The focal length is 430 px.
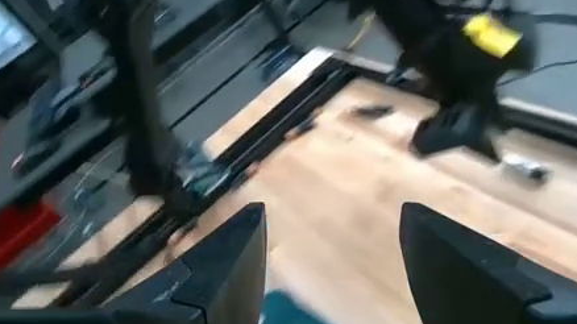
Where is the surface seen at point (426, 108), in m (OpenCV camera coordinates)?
(0.201, -0.078, 0.615)

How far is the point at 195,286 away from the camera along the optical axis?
0.211 feet

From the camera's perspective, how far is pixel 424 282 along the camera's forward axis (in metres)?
0.09

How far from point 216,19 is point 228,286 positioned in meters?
1.08

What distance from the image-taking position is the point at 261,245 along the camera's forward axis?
0.09 m

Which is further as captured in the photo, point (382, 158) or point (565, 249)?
point (382, 158)

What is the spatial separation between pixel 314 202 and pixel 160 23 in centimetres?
74.5

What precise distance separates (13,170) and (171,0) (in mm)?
610

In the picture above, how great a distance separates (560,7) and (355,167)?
6.450 feet

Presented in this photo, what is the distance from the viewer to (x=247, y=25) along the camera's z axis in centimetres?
356.6

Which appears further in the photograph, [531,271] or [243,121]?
[243,121]

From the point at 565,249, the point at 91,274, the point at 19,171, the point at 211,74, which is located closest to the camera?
the point at 565,249

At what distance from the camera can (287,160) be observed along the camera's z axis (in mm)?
696

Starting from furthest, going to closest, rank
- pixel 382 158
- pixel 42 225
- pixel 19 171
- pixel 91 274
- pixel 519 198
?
pixel 42 225 > pixel 19 171 > pixel 91 274 > pixel 382 158 > pixel 519 198

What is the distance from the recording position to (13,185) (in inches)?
40.78

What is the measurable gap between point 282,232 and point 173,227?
209 millimetres

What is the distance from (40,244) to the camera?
2.27 m

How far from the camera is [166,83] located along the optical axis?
353.1 cm

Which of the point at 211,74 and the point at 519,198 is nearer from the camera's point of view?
the point at 519,198

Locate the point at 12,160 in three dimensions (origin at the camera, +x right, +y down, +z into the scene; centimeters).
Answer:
(-72.3, -0.6, 113.1)

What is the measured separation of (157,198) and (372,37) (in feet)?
7.27

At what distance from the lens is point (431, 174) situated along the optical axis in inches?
20.84

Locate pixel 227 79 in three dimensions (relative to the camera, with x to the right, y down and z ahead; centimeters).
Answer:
(-44.7, -60.4, 312.2)
